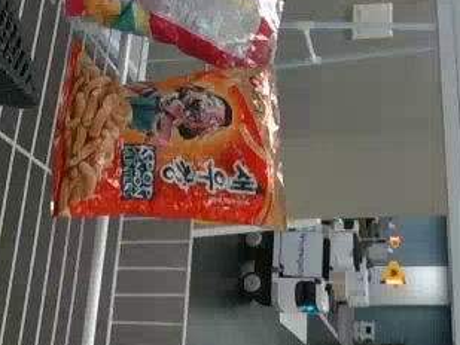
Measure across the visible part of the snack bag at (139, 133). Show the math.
Actual size: about 20.1 cm
Opposite edges: (58, 130), (275, 140)
Size in the image = sqrt((275 - 58)^2 + (140 - 130)^2) = 217 px
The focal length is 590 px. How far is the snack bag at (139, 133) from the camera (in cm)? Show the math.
Depth = focal length * actual size / size in the image = 590 * 20.1 / 217 = 54.6 cm
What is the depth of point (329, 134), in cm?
170.6
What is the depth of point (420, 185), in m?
2.008
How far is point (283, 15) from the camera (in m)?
1.844
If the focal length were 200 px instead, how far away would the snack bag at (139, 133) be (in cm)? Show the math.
Depth = focal length * actual size / size in the image = 200 * 20.1 / 217 = 18.5 cm
